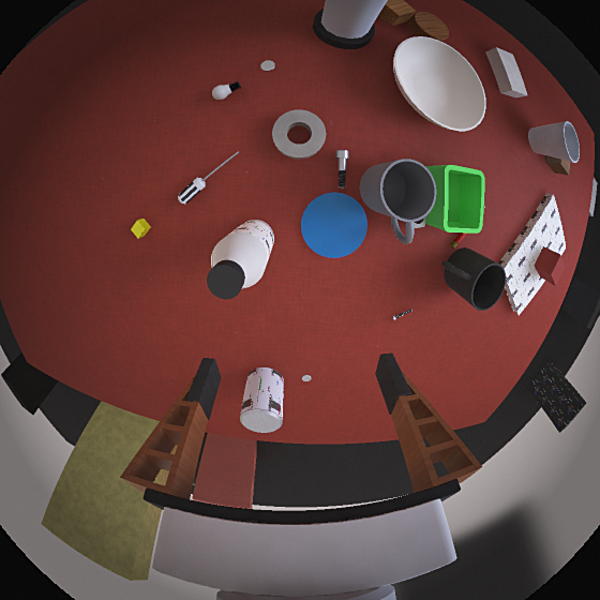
How far does the camera sit from the bin @ <460, 199>? A rough figure will do.
0.29 metres
Could you figure out which of the can @ <263, 401> and the bolt @ <342, 166> is farther away?
The can
How much distance separates the camera from the point at <213, 85>? A rough figure will do.
0.21 metres
Tell me if the screwdriver @ <197, 185> is nearer to the camera than 0.17 metres. Return a boolean.
False
the depth at the coaster @ <333, 225>? A rough figure will do.
0.32 metres
From the point at <304, 75>, how far is the mug @ <400, 193>? A rough figure will do.
0.22 metres
Compute the norm of the vector from the screwdriver @ <197, 185> to the bolt @ <342, 166>. A rough figure will do.
0.20 metres
